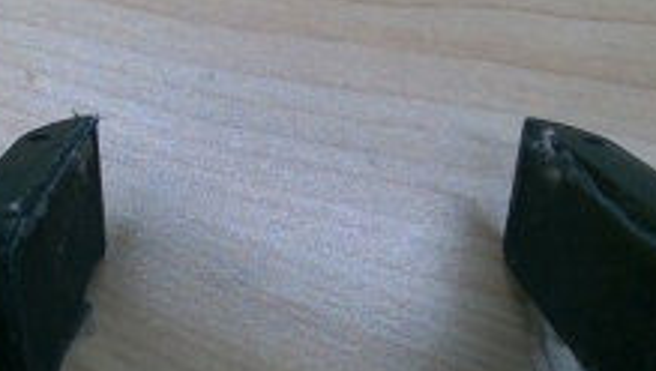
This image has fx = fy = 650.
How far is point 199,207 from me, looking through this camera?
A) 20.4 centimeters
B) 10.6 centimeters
B
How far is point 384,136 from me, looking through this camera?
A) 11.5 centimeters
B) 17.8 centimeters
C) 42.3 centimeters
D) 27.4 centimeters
A
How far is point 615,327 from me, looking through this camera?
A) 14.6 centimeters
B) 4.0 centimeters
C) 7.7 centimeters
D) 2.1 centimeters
C
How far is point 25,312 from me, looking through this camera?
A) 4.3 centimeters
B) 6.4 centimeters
B
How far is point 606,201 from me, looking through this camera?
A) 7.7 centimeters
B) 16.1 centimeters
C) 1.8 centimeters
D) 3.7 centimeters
A
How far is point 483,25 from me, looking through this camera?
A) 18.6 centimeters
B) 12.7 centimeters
B
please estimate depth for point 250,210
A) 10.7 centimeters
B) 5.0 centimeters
A
